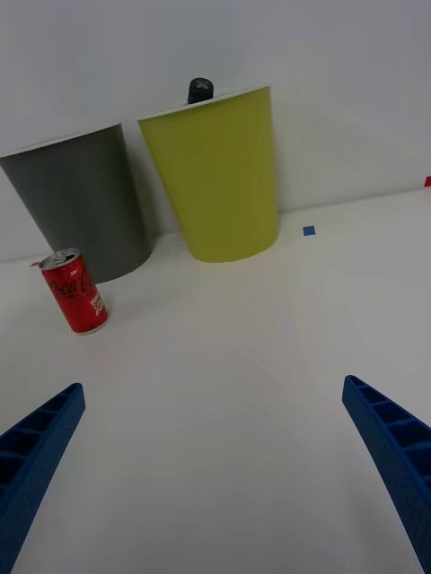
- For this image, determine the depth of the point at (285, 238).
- 59.0 centimeters
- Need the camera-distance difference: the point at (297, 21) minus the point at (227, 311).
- 8.2 centimeters
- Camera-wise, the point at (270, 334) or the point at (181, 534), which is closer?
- the point at (181, 534)
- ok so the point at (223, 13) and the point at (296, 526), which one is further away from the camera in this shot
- the point at (223, 13)
